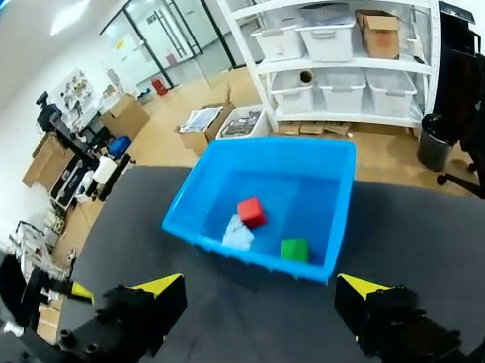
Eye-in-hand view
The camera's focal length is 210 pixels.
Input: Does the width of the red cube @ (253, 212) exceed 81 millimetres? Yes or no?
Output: No.
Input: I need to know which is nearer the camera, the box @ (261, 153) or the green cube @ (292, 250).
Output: green cube
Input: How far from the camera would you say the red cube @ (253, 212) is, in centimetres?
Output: 27.2
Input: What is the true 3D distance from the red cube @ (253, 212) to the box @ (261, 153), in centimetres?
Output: 9.7
